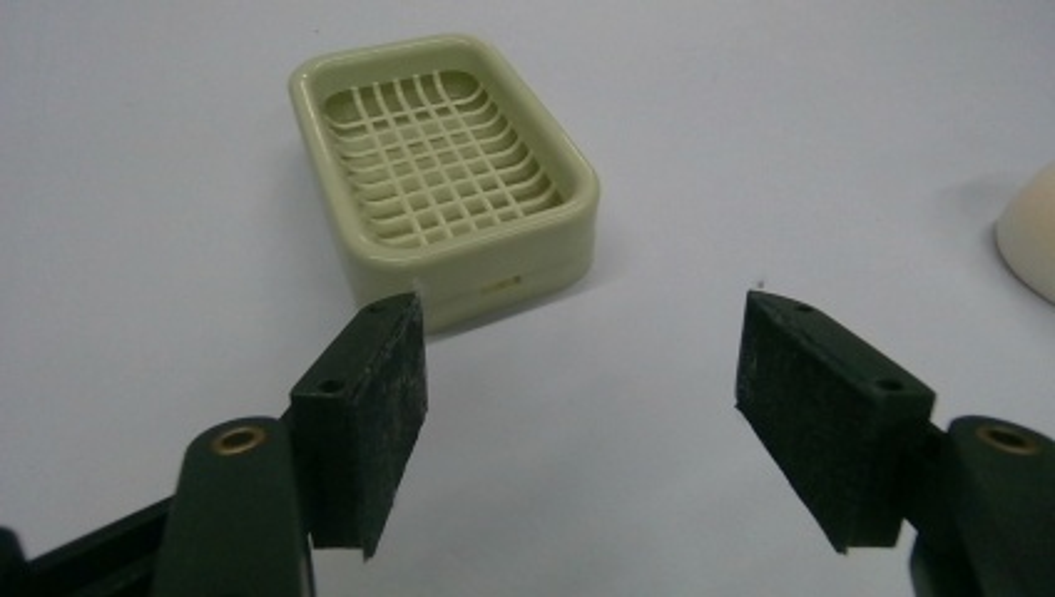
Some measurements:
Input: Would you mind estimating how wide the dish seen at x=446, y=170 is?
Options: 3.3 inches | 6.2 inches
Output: 3.3 inches
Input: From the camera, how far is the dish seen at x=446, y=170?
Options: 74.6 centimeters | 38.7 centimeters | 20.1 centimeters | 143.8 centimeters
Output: 20.1 centimeters
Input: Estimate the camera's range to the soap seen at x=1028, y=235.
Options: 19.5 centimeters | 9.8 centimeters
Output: 19.5 centimeters
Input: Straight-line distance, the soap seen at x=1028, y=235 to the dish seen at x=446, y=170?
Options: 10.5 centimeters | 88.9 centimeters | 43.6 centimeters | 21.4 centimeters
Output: 21.4 centimeters
